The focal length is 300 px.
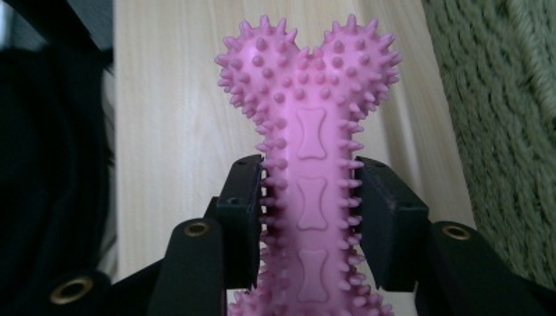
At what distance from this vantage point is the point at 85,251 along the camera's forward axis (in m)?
0.278

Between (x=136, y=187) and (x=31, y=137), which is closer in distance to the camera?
(x=136, y=187)

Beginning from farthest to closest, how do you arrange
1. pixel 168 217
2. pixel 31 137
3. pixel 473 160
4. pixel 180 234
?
pixel 31 137 > pixel 168 217 > pixel 473 160 > pixel 180 234

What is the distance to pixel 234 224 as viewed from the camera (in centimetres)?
6.8

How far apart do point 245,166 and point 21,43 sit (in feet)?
4.582

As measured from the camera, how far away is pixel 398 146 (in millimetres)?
196

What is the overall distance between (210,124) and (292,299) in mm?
161

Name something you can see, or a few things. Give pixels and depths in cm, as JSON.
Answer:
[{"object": "bone-shaped toy", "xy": [310, 171], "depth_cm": 7.6}]

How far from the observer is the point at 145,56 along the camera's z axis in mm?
234

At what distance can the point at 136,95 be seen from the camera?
227mm

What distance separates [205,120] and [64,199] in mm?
163

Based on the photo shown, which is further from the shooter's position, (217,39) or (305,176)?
(217,39)

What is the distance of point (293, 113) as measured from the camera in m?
0.076

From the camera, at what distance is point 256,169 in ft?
0.287

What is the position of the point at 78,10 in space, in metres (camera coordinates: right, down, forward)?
(-0.742, -0.549, 1.113)

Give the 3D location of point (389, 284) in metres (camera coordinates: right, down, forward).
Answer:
(0.027, 0.030, 0.072)

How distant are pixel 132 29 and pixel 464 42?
237mm

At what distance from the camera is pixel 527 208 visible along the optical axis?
13.7 cm
